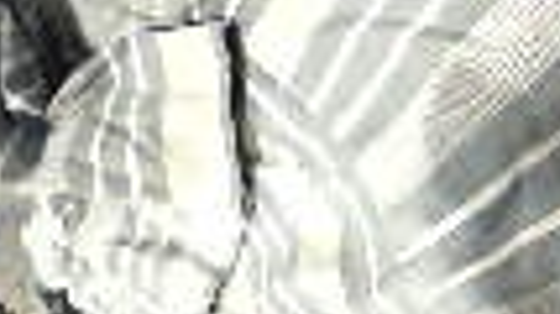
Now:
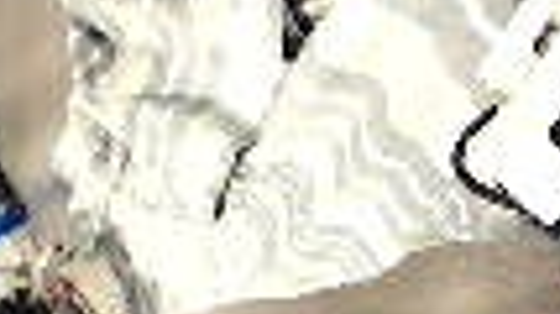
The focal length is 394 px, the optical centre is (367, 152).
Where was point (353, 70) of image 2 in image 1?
moved
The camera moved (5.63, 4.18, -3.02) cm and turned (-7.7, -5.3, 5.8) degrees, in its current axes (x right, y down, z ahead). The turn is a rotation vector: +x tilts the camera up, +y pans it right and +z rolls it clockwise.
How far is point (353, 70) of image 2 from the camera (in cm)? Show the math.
Same point in image 1: it moved, so can't triangulate
Depth by eye: about 15.5 cm
